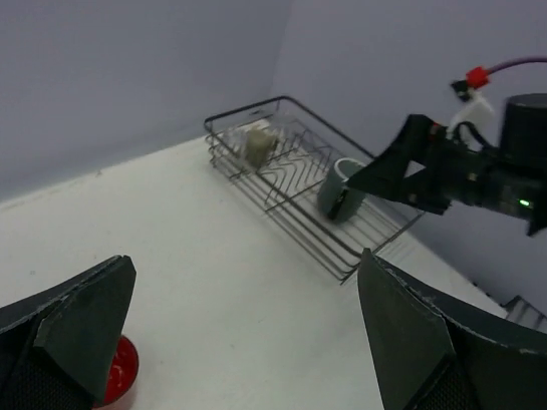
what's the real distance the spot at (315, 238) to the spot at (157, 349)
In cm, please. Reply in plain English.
In the real scene, the spot at (315, 238) and the spot at (157, 349) are separated by 35.5 centimeters, point to point.
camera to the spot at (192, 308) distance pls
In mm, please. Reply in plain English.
The spot at (192, 308) sits 588 millimeters from the camera.
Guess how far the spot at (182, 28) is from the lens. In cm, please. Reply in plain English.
In this image, the depth of the spot at (182, 28) is roughly 72.1 centimeters.
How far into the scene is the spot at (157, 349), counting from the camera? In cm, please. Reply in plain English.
The z-distance from the camera to the spot at (157, 349) is 53.1 centimeters.
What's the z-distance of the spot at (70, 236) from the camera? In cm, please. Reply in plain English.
In camera coordinates, the spot at (70, 236) has a depth of 62.4 centimeters.
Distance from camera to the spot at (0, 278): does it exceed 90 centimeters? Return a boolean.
False
